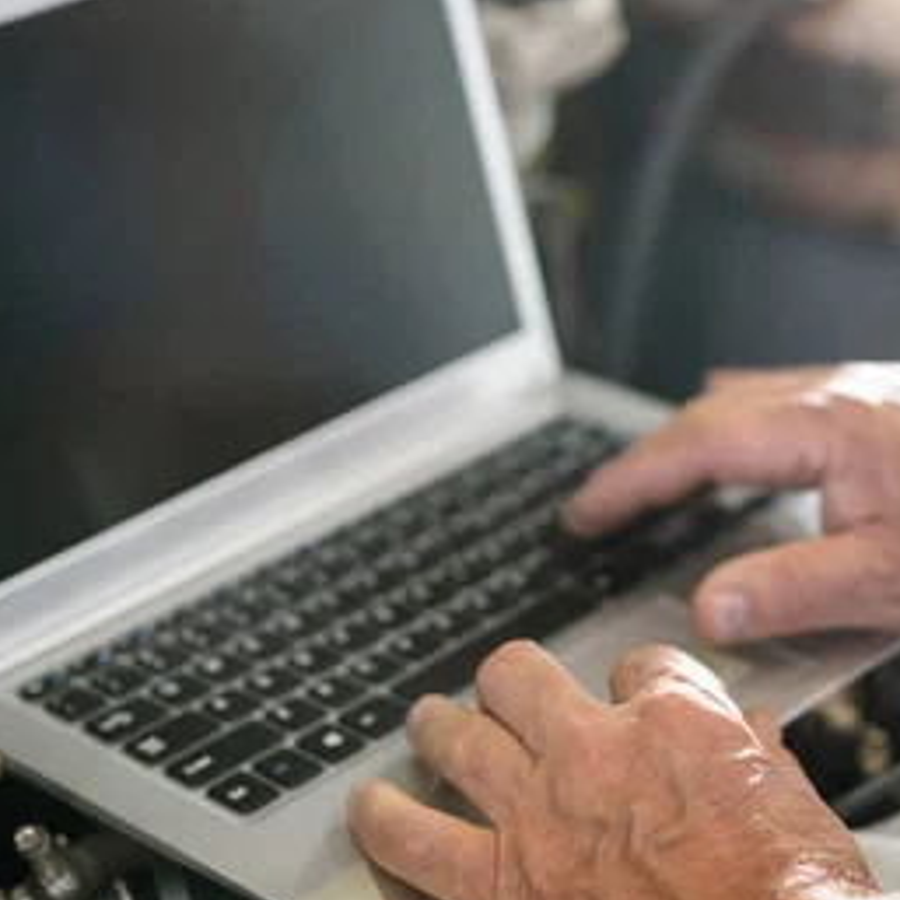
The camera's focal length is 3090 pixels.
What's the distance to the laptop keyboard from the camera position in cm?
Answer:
The camera's distance to the laptop keyboard comes out to 102.3 cm.
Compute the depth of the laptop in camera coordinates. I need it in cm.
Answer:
The camera sees the laptop at a depth of 105.7 cm.
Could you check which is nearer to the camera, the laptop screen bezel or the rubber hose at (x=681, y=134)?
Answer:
The laptop screen bezel and the rubber hose at (x=681, y=134) differ in depth, and the closer of them is the laptop screen bezel.
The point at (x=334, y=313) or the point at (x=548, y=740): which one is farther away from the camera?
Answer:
In terms of distance to the camera, between the point at (x=334, y=313) and the point at (x=548, y=740) the larger belongs to the point at (x=334, y=313).
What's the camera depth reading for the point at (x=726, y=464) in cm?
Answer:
The distance from the camera to the point at (x=726, y=464) is 106.6 cm.
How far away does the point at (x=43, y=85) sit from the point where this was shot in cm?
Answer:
From where the picture was taken, the point at (x=43, y=85) is about 101.1 cm away.
